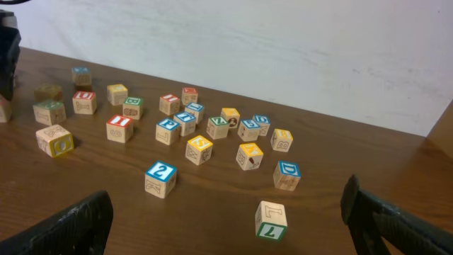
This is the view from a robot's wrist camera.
the yellow-faced cube located at (199, 149) L-R distance from jaws	3.9 cm left.
fingers to the yellow-faced cube located at (199, 149) forward along the approach axis	22.6 cm.
